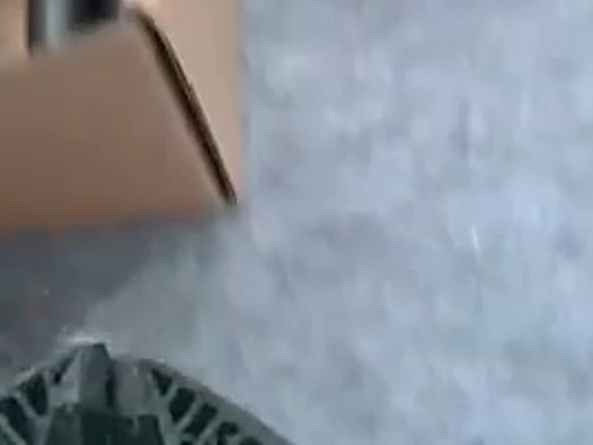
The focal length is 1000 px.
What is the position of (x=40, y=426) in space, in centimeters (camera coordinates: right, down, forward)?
(-2.7, 2.2, 10.8)

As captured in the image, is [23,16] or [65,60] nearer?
[65,60]

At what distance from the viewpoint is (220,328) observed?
0.631 ft

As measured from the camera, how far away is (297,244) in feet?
0.651

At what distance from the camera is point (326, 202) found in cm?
20.2

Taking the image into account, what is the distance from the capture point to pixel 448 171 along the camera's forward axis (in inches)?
7.86

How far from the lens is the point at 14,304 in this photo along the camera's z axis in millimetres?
204

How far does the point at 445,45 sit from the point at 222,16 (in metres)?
0.048

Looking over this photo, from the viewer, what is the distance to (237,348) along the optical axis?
7.46 inches

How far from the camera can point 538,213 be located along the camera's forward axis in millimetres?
192

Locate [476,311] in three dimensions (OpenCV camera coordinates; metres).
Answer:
(0.032, 0.016, 0.184)

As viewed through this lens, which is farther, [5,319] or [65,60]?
[5,319]

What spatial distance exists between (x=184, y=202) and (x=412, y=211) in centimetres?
4.5

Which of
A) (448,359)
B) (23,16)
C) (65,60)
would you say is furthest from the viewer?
(23,16)

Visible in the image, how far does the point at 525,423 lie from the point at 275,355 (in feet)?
0.147

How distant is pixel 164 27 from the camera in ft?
0.517

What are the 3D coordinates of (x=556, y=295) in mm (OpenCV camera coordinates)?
(45, 13, 183)

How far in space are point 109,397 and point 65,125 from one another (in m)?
0.070

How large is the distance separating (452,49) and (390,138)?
0.081 feet

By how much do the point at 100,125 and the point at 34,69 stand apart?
1.9cm

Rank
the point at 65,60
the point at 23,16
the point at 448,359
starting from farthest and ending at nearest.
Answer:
1. the point at 23,16
2. the point at 448,359
3. the point at 65,60

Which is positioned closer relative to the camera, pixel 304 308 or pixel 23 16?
pixel 304 308

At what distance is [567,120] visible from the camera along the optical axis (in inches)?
7.88
